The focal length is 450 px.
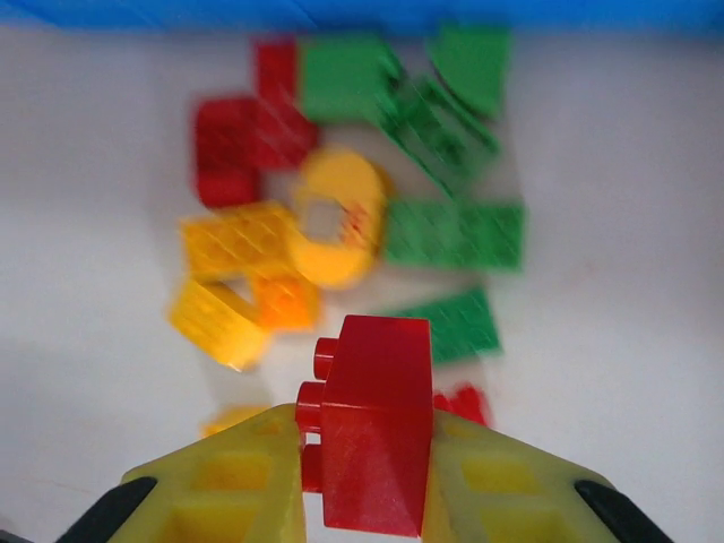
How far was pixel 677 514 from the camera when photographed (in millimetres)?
207

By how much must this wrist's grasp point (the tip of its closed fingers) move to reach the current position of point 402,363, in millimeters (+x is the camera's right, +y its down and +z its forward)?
(7, -15, -5)

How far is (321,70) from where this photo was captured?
200 mm

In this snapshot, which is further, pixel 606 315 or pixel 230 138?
pixel 230 138

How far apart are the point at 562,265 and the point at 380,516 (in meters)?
0.163

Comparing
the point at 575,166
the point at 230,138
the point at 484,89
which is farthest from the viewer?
the point at 230,138

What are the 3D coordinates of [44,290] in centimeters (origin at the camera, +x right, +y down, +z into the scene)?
(-21.5, 1.3, 30.0)

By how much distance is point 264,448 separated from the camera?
7.3 cm

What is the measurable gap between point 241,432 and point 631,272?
19.3 centimetres

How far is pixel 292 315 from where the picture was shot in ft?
0.748

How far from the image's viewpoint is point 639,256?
0.658ft

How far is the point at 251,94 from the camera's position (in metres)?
0.244

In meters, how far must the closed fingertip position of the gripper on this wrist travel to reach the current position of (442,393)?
0.146

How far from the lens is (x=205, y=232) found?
23.6 cm

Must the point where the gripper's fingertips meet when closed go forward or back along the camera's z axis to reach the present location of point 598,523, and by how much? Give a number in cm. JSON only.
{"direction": "back", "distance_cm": 3.9}

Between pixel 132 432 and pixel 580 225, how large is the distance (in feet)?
0.973

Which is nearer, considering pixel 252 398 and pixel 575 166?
pixel 575 166

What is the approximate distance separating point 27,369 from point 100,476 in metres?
0.092

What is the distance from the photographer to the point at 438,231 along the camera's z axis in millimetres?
204

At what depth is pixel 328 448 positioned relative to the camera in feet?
0.269

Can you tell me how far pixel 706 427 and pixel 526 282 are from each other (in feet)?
0.335

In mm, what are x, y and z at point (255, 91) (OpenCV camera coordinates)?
(-52, -90, 221)

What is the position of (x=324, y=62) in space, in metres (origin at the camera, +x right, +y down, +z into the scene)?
(-0.016, -0.094, 0.200)

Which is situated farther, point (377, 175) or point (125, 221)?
point (125, 221)

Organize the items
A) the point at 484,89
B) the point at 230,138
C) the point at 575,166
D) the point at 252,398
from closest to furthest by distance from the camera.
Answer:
the point at 484,89
the point at 575,166
the point at 230,138
the point at 252,398

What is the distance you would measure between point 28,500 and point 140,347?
0.165 metres

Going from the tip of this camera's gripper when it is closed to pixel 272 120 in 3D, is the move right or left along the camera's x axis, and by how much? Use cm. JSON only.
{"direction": "left", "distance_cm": 4.5}
